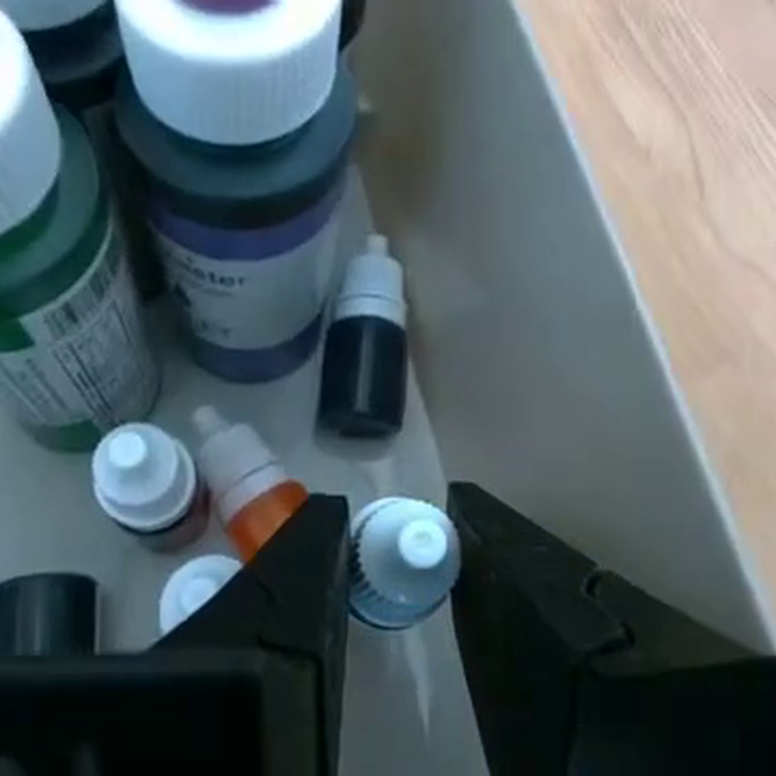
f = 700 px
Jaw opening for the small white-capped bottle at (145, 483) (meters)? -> roughly 0.018 m
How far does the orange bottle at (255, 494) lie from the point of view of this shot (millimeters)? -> The depth is 133 mm.
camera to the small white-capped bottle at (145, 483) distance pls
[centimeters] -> The camera is 12.3 cm from the small white-capped bottle at (145, 483).
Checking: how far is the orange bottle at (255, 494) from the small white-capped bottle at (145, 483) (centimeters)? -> 2.1 cm
